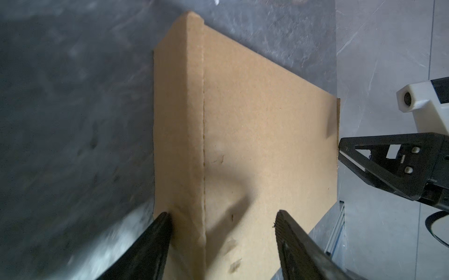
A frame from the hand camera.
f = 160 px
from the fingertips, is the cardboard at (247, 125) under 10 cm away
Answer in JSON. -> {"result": true}
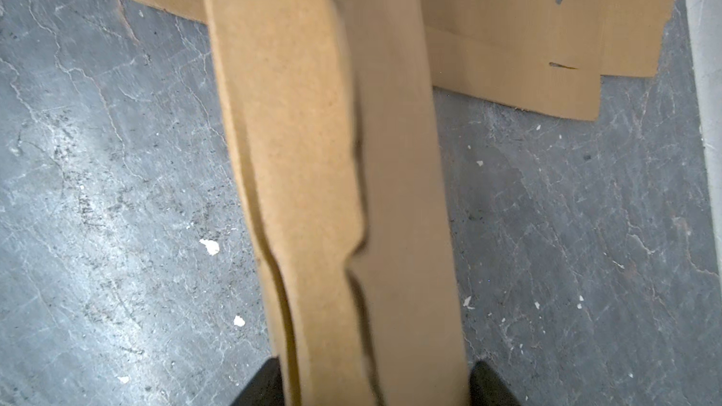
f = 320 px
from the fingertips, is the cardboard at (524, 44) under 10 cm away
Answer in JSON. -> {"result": false}
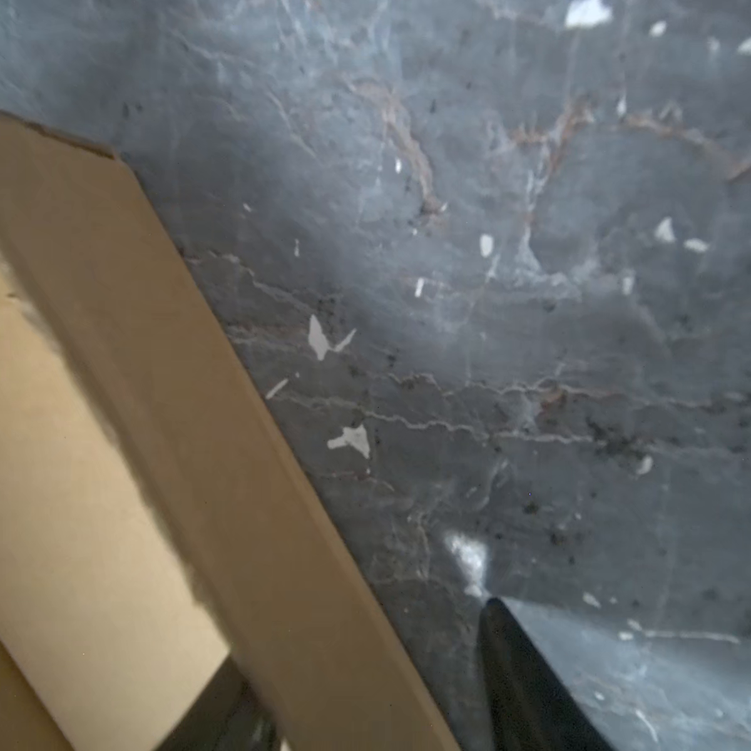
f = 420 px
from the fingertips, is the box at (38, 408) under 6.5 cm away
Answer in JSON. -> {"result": false}
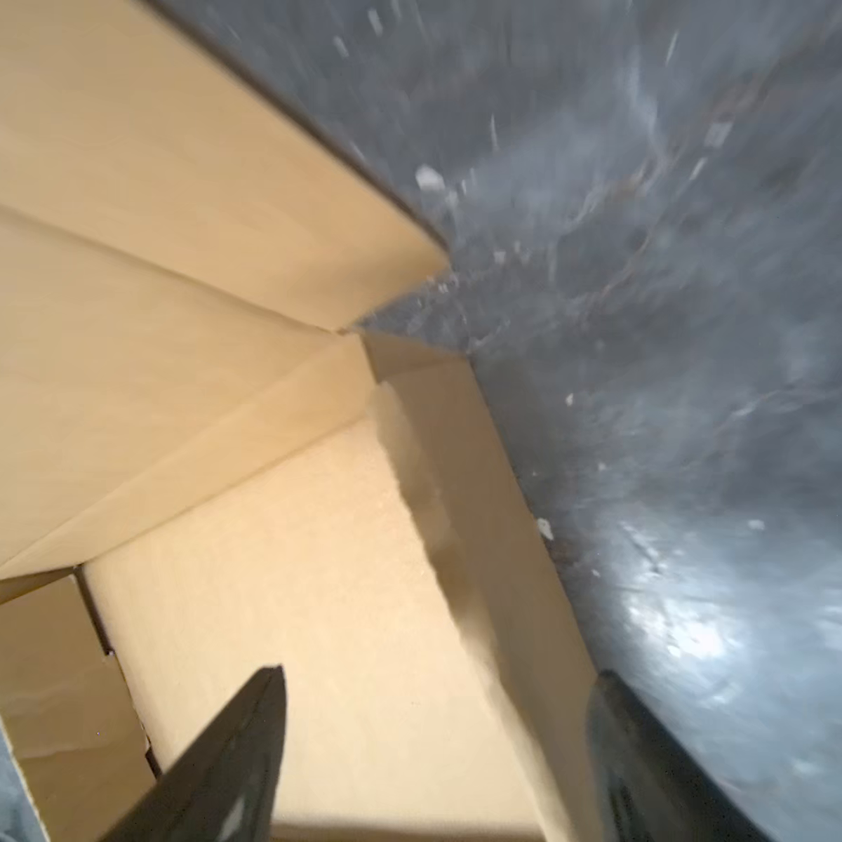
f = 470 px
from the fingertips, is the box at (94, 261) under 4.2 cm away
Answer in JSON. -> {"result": false}
